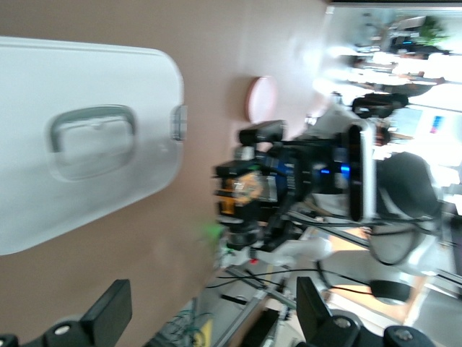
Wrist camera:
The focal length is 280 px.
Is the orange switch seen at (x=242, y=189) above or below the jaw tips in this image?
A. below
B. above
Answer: B. above
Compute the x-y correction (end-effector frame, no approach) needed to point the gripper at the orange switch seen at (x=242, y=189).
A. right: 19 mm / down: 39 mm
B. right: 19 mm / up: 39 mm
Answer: B. right: 19 mm / up: 39 mm
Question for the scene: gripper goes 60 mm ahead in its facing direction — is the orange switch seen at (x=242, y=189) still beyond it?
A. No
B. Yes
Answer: B. Yes
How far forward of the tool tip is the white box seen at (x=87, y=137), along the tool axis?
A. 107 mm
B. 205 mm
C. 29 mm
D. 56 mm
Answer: B. 205 mm
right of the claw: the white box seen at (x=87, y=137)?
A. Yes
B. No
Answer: B. No
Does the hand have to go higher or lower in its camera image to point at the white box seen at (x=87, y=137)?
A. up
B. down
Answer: A. up
